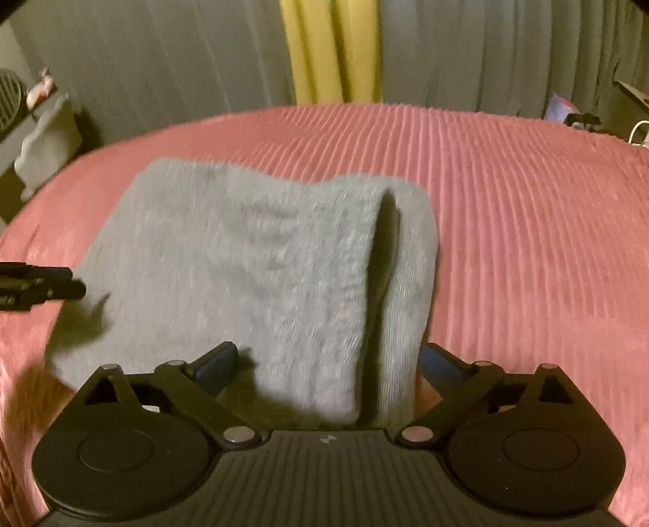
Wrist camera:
The point at column 222, row 65 vs the point at column 512, row 394: is the first one farther from the camera?
Answer:
yes
Is there a yellow strip in view?
Answer:
yes
Could you tell me how far apart the point at column 519, row 107 and the point at column 105, row 373 really are? Answer in centimetres. Leave out the unit.
Answer:
118.9
